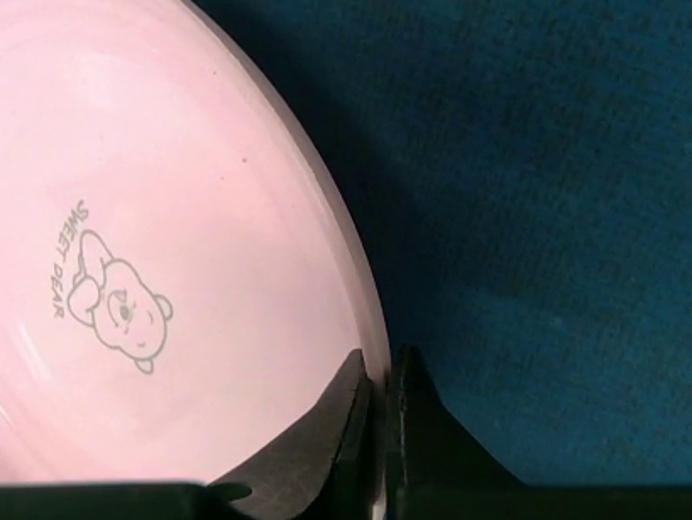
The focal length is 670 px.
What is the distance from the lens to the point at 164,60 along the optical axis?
159 millimetres

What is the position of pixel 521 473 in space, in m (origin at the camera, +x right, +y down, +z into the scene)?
(0.047, 0.057, 0.172)

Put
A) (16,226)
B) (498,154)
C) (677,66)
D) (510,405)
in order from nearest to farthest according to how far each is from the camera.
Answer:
(677,66) → (498,154) → (510,405) → (16,226)

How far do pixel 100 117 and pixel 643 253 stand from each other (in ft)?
0.452

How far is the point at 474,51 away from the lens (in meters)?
0.141

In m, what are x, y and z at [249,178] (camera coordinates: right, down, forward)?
(-0.022, -0.019, 0.161)

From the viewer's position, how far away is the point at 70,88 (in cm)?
18.0

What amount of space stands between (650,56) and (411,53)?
50 millimetres

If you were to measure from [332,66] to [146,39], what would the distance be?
0.043 meters

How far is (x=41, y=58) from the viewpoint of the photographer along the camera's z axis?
7.05 inches

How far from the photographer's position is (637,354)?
14.7 cm

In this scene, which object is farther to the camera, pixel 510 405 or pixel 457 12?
pixel 510 405

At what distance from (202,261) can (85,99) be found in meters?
0.051

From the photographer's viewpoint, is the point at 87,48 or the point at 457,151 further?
the point at 87,48

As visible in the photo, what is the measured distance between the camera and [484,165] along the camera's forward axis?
149mm

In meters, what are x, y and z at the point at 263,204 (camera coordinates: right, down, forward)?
(-0.019, -0.013, 0.162)

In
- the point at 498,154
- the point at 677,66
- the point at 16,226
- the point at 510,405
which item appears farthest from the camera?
the point at 16,226

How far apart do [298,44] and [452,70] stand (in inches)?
1.52

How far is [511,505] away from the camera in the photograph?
3.2cm

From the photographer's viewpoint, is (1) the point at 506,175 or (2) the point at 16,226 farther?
(2) the point at 16,226

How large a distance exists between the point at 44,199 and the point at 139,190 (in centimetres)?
3.7

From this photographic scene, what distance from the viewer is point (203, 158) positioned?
0.167 metres

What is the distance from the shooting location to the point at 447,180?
154mm
